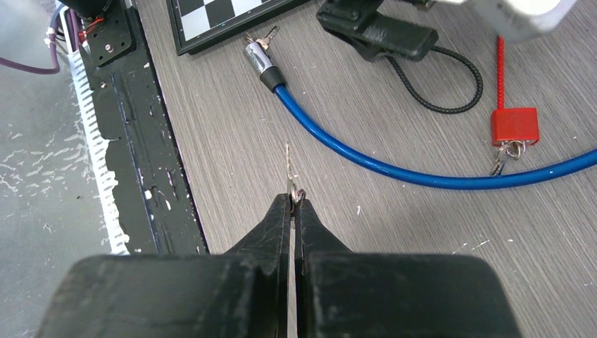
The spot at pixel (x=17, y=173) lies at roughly 45cm from the camera.
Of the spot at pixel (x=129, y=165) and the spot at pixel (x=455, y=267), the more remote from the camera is the spot at pixel (x=129, y=165).
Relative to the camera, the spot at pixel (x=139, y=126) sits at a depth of 40cm.
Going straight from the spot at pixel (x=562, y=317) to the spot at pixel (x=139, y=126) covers 49cm.
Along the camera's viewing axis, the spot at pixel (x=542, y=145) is 28cm out.
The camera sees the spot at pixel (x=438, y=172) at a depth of 30cm.
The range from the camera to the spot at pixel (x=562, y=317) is 25cm.
